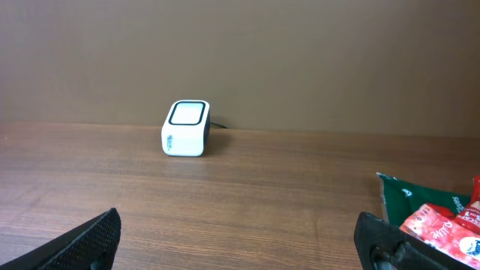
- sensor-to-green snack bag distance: 36.4 cm
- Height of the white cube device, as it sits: 8.5 cm
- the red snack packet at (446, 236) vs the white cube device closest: The red snack packet
